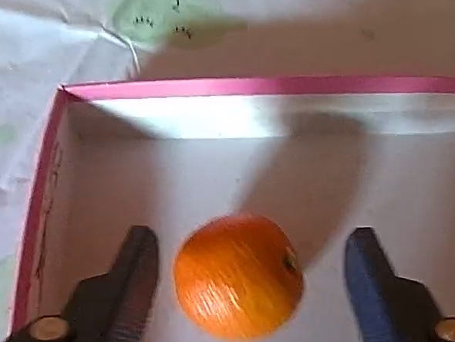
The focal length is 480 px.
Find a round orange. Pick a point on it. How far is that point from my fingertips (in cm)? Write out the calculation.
Where the fingertips would meet: at (248, 237), depth ≈ 13.1 cm
Round orange: at (238, 289), depth ≈ 10.7 cm
Ahead = object depth − fingertip depth = 10.7 − 13.1 = -2.4 cm
Right of the fingertips ≈ -0.2 cm
Down from the fingertips ≈ 0.7 cm
Distance = √(ahead² + right² + down²) = √((-2.4)² + (-0.2)² + 0.7²) = 2.5 cm
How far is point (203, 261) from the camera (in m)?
0.11
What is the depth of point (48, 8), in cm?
23.0
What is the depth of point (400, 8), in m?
0.25
